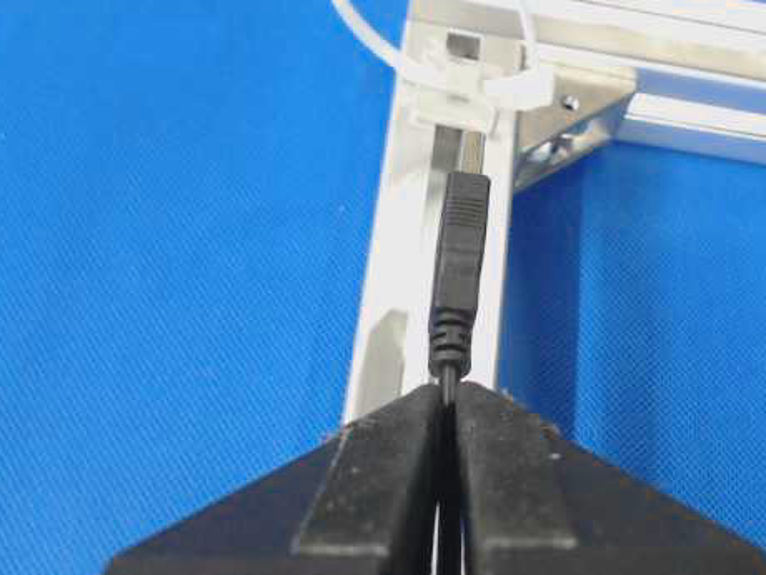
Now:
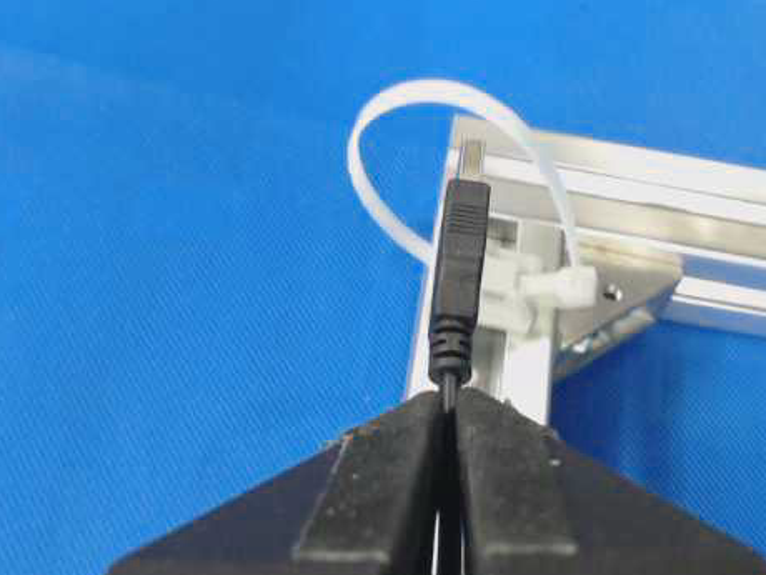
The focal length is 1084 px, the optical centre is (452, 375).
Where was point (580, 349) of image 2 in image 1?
[539, 157]
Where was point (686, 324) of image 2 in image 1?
[641, 144]
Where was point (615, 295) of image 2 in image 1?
[572, 106]
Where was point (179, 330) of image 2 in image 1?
[163, 145]
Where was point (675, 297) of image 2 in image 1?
[630, 116]
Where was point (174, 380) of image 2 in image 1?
[159, 189]
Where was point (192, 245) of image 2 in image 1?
[175, 71]
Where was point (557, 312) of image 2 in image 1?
[517, 115]
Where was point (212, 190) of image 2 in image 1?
[194, 23]
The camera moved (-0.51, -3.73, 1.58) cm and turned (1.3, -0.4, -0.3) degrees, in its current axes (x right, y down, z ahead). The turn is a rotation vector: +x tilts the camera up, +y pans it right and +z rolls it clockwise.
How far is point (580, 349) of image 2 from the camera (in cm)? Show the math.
Same point in image 1: (539, 157)
Lens distortion: small
Corrected for the turn = (539, 157) rotated by (-1.3, 0.4, 0.3) degrees = (547, 183)
Parallax in y = 183 - 349 = -166 px
Pixels from centre = 183 - 375 = -192 px
Depth = (focal length * move down - pixels from centre * move ahead) / parallax = (1084 * (-3.73) - (-192) * 1.58) / (-166) = (-4043.32 - (-303.36)) / (-166) = -3739.96 / (-166) = 22.5 cm
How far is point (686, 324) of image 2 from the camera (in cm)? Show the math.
Same point in image 1: (641, 144)
Lens distortion: small
Corrected for the turn = (641, 144) rotated by (-1.3, 0.4, 0.3) degrees = (649, 170)
Parallax in y = 170 - 324 = -154 px
Pixels from centre = 170 - 375 = -205 px
Depth = (focal length * move down - pixels from centre * move ahead) / parallax = (1084 * (-3.73) - (-205) * 1.58) / (-154) = (-4043.32 - (-323.9)) / (-154) = -3719.42 / (-154) = 24.2 cm
